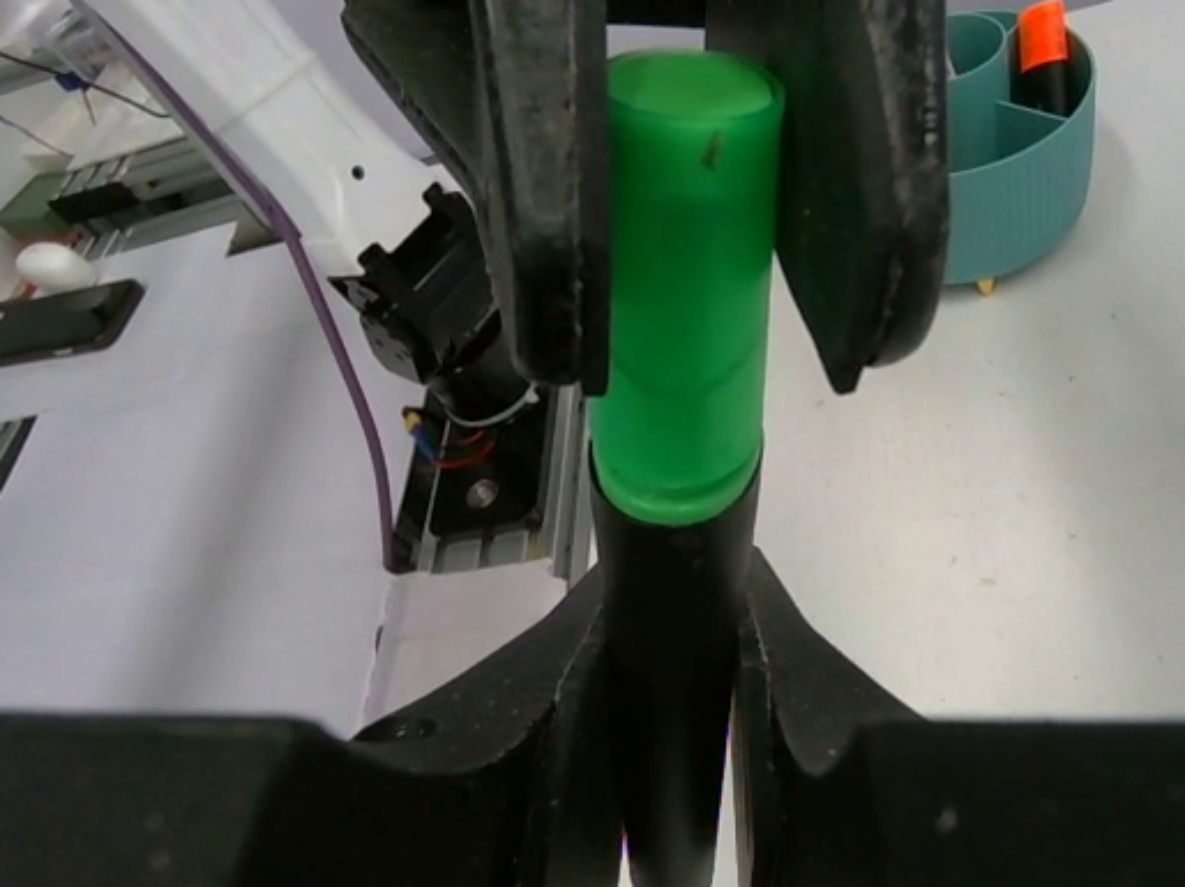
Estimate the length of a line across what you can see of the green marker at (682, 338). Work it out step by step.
Actual span ≈ 4.0 cm
Endpoints: (672, 525), (698, 53)
Apparent span = sqrt((698 - 672)^2 + (525 - 53)^2) = 473 px
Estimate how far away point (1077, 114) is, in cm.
44.6
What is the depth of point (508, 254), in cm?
5.7
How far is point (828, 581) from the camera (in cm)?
44.2
